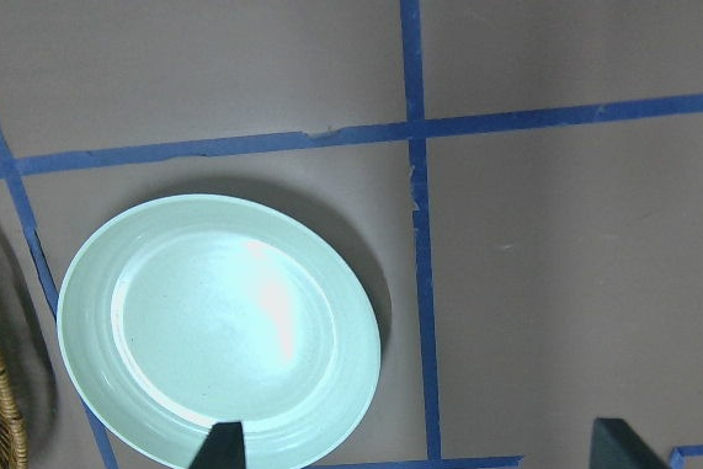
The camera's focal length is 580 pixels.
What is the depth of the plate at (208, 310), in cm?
34.9
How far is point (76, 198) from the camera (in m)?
0.339
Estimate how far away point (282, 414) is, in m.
0.388
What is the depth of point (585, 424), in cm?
39.4
